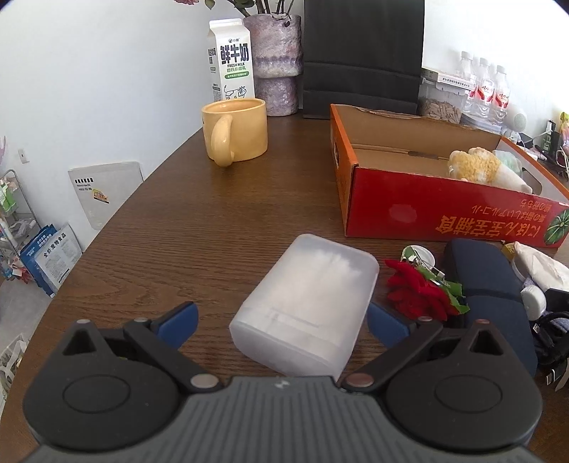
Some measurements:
From the lens, point (262, 250) is about 23 cm away.
The range offset of point (431, 90) beyond point (244, 209) is 17 cm.
As the crow flies, point (95, 151) to point (244, 209) is 88 cm.
Point (262, 196) lies at a distance from point (300, 331) of about 20 cm.
Between point (300, 331) and point (95, 151), the one that comes first in depth is point (300, 331).
The camera depth at point (90, 406) is 4 cm.
